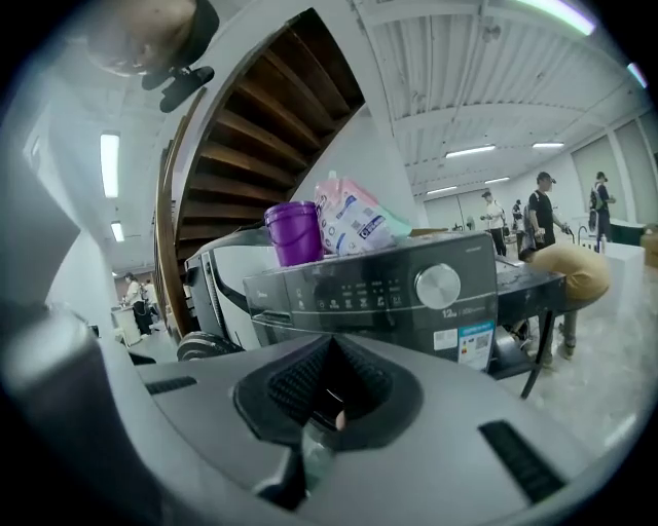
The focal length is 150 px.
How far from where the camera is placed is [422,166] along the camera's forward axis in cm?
340.9

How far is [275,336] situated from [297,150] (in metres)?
1.881

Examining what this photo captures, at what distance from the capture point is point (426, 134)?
7.004ft

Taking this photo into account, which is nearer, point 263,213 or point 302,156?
point 302,156

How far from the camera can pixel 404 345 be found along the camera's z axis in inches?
8.99

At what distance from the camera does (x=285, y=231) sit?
39.5 centimetres

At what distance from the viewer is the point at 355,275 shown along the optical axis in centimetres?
25.3

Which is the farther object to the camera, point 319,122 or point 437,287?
point 319,122

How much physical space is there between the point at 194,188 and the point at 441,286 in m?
1.601

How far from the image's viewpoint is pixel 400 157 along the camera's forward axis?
209.5 centimetres

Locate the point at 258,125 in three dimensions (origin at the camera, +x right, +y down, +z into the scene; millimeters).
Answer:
(-642, -1167, 1032)

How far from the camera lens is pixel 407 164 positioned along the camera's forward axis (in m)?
3.342

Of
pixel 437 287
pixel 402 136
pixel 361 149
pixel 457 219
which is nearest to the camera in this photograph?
pixel 437 287

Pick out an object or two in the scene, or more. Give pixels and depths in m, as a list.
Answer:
- purple bucket (294, 233): 0.395 m
- detergent pack (354, 222): 0.320 m

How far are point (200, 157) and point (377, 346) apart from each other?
4.911 ft

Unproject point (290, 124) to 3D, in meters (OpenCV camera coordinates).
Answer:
(-0.384, -1.236, 1.137)

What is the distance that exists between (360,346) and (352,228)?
10.35 inches

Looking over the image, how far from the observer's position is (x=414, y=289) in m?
0.217
